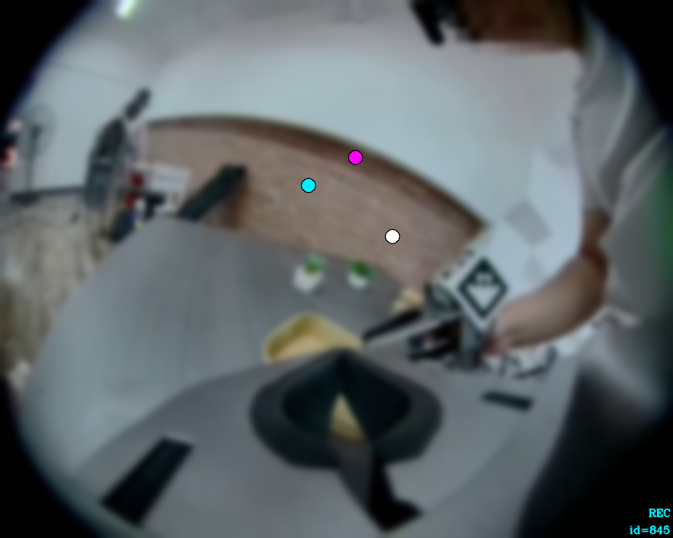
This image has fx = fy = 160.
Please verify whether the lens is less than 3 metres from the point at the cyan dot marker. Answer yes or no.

yes

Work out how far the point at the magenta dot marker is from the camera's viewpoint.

0.975 metres

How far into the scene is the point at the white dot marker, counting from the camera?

1.078 metres

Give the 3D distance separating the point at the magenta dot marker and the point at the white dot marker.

0.631 metres

